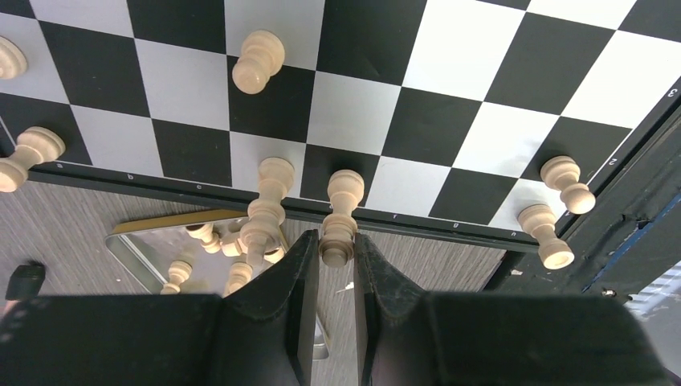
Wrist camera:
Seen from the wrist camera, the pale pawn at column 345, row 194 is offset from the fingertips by 0.6 centimetres to the right.
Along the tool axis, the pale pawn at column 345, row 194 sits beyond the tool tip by 2.1 centimetres.
